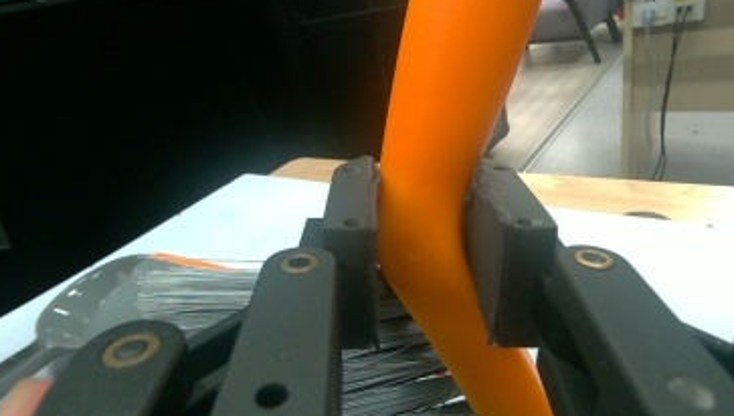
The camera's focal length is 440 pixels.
Q1. What's the distance from my viewpoint to point (569, 116)?
A1. About 2356 mm.

Q2. Determine whether point (508, 330) is positioned farther from the camera than point (732, 67). Answer yes or no.
A2. No.

Q3. Tell me the distance from the viewpoint to point (57, 23).
A3. About 981 mm.

Q4. Give the depth of point (409, 138) relative to the camera.
A4. About 86 mm.

Q5. How far from the camera would you say point (635, 255) is?
A5. About 329 mm.

Q6. How far into the scene is point (500, 344), counting from the camera?
A6. About 82 mm.

Q7. If I drew a straight line from point (732, 67) to point (569, 116), how long would it be?
A7. About 1238 mm.

